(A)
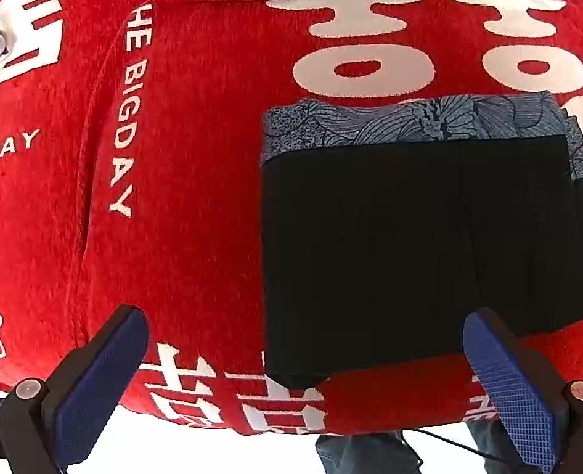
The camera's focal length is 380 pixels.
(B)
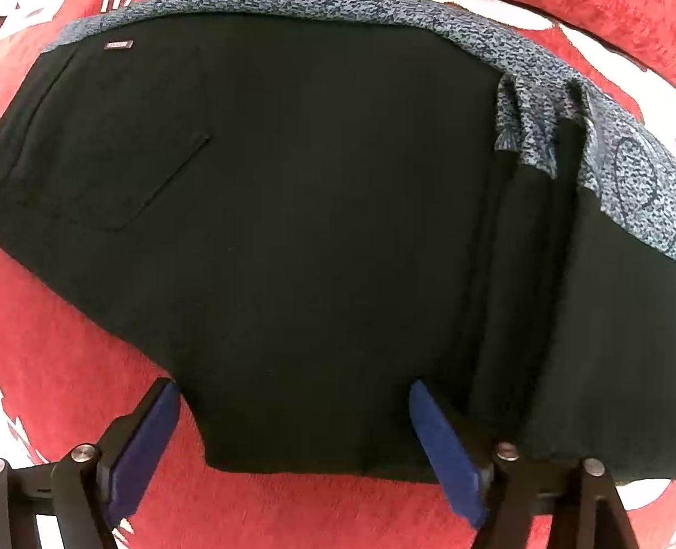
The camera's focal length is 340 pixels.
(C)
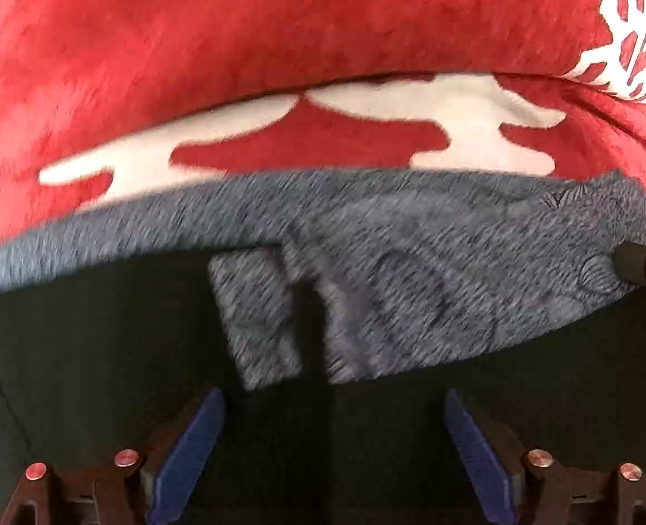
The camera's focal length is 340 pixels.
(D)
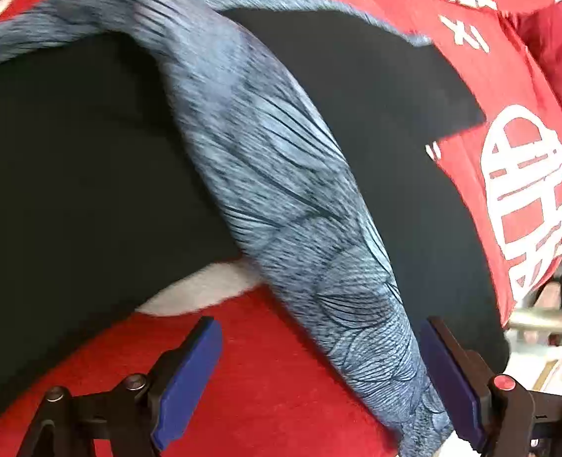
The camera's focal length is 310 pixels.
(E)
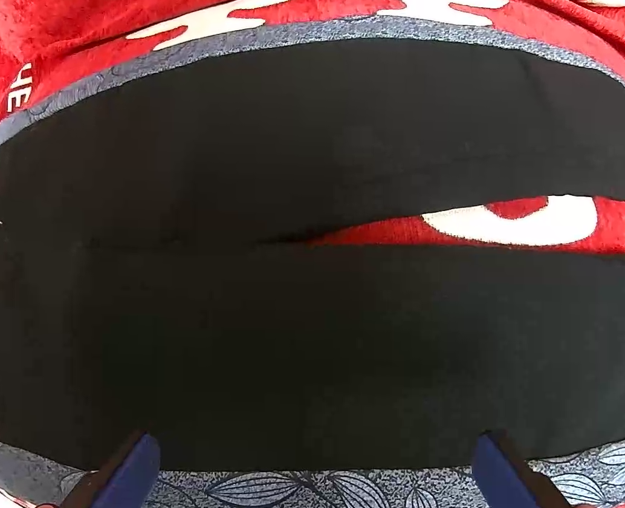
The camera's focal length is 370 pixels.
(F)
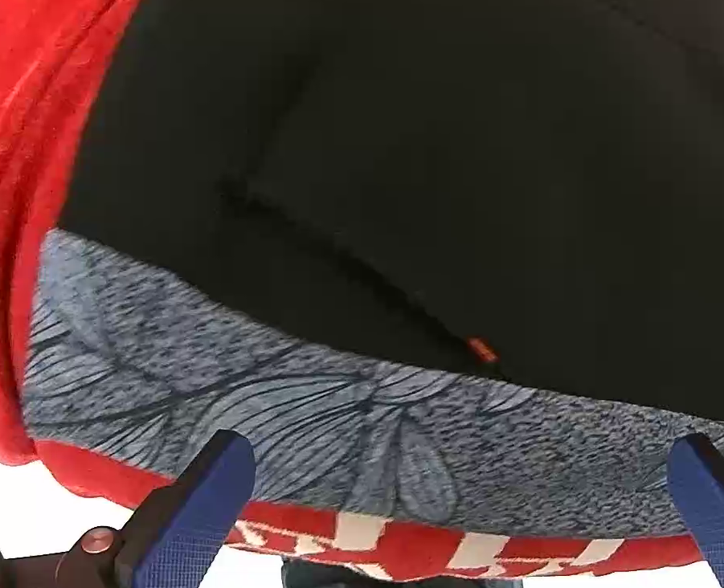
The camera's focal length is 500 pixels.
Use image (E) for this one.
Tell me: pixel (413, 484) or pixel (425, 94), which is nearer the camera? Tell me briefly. I'd say pixel (413, 484).
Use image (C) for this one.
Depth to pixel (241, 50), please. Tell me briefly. I'd estimate 143 mm.
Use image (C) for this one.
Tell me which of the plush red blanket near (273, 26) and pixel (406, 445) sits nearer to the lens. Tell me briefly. The closer one is pixel (406, 445).
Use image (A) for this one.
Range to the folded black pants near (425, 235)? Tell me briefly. 257 mm.
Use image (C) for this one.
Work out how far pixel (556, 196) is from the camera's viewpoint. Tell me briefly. It's 141 mm away.
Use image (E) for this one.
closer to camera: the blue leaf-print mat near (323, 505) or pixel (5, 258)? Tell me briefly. The blue leaf-print mat near (323, 505).
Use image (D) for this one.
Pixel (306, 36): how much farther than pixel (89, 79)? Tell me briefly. By about 51 mm.
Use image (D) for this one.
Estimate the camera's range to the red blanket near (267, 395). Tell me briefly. The red blanket near (267, 395) sits about 137 mm away.
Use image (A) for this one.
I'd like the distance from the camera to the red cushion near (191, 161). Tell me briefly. The depth is 359 mm.
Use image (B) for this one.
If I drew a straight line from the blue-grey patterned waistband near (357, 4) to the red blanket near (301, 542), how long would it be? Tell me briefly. I get 246 mm.
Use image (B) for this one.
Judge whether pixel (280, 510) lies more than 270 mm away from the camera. nope
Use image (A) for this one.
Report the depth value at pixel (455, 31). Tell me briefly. Around 336 mm.
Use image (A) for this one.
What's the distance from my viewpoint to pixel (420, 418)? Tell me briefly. Estimated at 330 mm.
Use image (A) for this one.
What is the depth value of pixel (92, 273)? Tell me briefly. 369 mm, roughly.
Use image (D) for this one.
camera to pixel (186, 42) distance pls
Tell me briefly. I'd estimate 120 mm.
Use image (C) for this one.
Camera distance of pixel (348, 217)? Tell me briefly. 137 mm from the camera.
